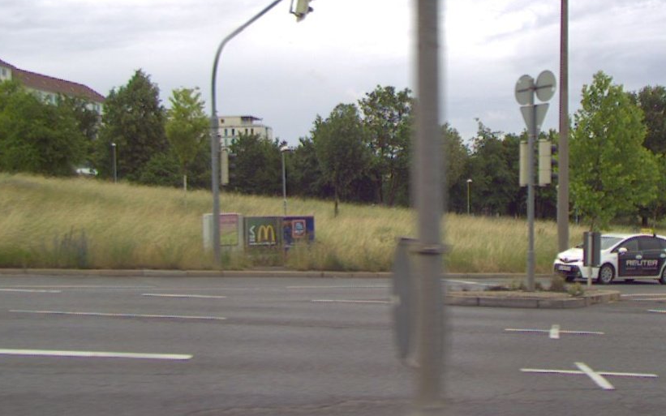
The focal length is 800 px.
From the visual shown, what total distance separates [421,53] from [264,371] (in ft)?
16.9

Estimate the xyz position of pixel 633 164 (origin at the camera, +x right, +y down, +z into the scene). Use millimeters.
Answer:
(12972, -1822, 34135)

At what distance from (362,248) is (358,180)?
165 ft

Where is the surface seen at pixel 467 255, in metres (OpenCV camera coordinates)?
(4.38, 1.50, 25.72)

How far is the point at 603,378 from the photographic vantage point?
777cm

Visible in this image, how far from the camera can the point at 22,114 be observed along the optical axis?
54236mm

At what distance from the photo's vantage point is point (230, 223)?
2404 centimetres

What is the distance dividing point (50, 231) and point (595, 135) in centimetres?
2394

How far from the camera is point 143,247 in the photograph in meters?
21.0

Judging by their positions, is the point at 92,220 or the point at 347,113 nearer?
the point at 92,220

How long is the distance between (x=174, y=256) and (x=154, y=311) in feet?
32.6

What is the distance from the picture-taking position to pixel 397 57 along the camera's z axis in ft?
9.33

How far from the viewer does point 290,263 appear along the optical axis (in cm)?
2235

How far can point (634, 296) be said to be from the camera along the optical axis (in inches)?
643

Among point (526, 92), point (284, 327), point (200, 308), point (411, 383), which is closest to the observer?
point (411, 383)

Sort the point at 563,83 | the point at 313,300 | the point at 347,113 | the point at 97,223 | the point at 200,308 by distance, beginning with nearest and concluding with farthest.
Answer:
the point at 200,308, the point at 313,300, the point at 97,223, the point at 563,83, the point at 347,113

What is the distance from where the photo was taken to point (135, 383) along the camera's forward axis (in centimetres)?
679

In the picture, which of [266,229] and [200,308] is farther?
[266,229]

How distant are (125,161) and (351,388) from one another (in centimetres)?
7334

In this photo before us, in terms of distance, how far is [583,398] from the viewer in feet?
22.3

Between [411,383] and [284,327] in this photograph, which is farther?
[284,327]

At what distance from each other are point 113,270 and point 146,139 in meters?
60.4

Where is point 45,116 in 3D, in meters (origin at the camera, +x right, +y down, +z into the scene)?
(-18.97, -5.78, 53.87)
